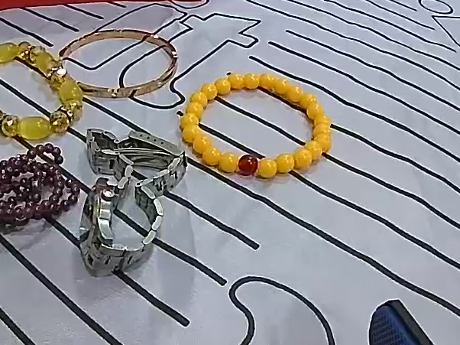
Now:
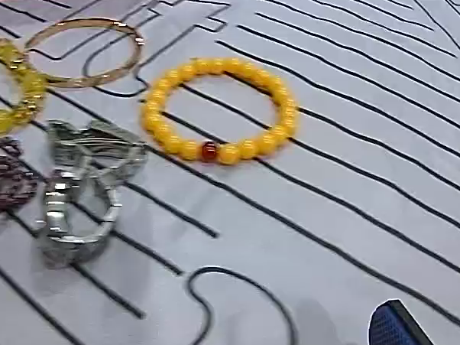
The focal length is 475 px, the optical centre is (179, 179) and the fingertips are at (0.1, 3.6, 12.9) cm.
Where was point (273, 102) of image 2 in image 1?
[307, 118]
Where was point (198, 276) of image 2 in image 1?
[240, 285]
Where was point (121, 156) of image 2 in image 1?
[163, 167]
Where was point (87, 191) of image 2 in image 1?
[129, 200]
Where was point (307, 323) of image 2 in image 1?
[344, 331]
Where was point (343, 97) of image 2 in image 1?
[373, 115]
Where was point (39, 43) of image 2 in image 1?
[73, 52]
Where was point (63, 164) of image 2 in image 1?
[104, 173]
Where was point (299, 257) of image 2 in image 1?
[336, 268]
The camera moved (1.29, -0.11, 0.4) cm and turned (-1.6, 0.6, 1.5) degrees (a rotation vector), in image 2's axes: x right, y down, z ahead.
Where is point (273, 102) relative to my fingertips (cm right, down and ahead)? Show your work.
Same point in image 1: (307, 118)
Lens distortion: small
Corrected for the turn = (307, 118) rotated by (1.6, -0.6, -1.5) degrees = (300, 101)
Disparity in x = 300 - 273 = 27 px
Pixels from centre = 300 - 179 = 121 px
Depth = (focal length * move right - pixels from centre * move ahead) / disparity = (475 * 1.29 - 121 * 0.4) / 27 = (612.75 - 48.4) / 27 = 564.35 / 27 = 20.9 cm
Right of the camera = (x - centre x) * depth / focal length = (273 - 179) * 20.9 / 475 = 4.1 cm
Down from the camera = (y - centre y) * depth / focal length = (102 - 179) * 20.9 / 475 = -3.4 cm
From the fingertips = (right, down, depth) - fingertips = (4.1, -3.4, 20.9) - (0.1, 3.6, 12.9) = (4.0, -7.0, 8.0) cm
Would the fingertips close on that exact spot? no
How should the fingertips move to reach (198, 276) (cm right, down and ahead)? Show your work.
Same point in image 1: (240, 285)
Lens distortion: small
Corrected for the turn = (240, 285) rotated by (1.6, -0.6, -1.5) degrees = (237, 269)
Disparity in x = 237 - 198 = 39 px
Pixels from centre = 237 - 179 = 58 px
Depth = (focal length * move right - pixels from centre * move ahead) / disparity = (475 * 1.29 - 58 * 0.4) / 39 = (612.75 - 23.2) / 39 = 589.55 / 39 = 15.1 cm
Right of the camera = (x - centre x) * depth / focal length = (198 - 179) * 15.1 / 475 = 0.6 cm
Down from the camera = (y - centre y) * depth / focal length = (276 - 179) * 15.1 / 475 = 3.1 cm
From the fingertips = (right, down, depth) - fingertips = (0.6, 3.1, 15.1) - (0.1, 3.6, 12.9) = (0.5, -0.5, 2.2) cm
Would the fingertips close on that exact spot? no
